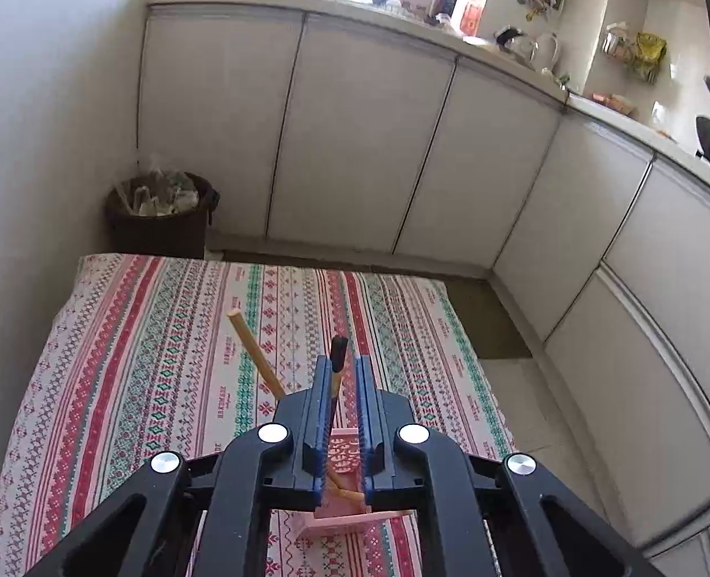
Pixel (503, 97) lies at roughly 80 cm from the camera.
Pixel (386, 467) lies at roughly 7 cm from the camera.
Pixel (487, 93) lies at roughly 79 cm from the camera.
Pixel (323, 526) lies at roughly 19 cm from the camera.
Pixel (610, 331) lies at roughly 69 cm from the camera.
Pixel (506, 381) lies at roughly 90 cm from the camera.
